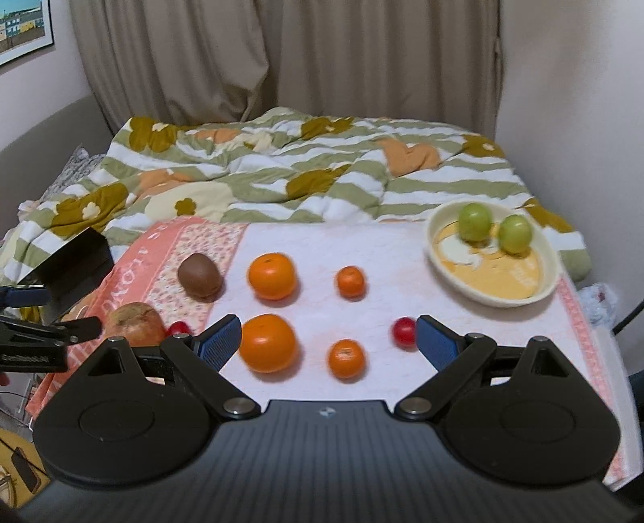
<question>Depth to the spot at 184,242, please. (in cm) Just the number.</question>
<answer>43.0</answer>
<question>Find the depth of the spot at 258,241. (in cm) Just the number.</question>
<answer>42.0</answer>
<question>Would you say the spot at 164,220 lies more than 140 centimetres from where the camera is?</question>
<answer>no</answer>
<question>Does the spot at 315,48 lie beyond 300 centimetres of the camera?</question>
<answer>no</answer>
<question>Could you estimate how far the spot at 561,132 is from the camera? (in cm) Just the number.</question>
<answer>72.2</answer>
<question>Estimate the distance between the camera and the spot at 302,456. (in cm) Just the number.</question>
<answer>4.3</answer>
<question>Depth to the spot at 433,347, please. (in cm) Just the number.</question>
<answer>11.3</answer>
